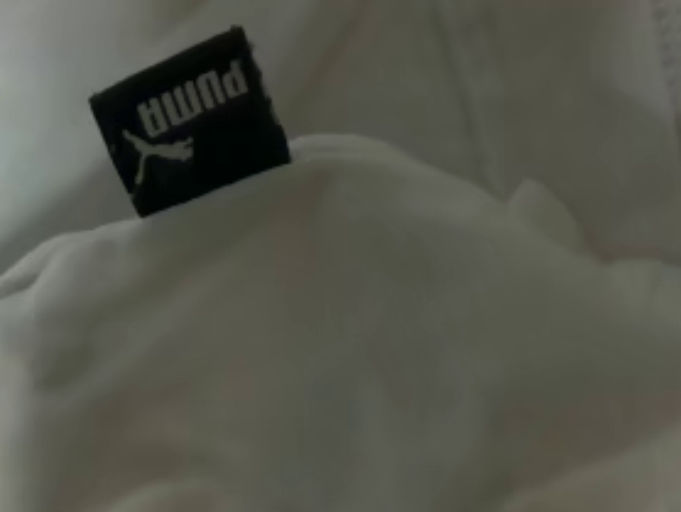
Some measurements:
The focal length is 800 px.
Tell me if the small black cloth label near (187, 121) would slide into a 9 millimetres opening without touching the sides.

no

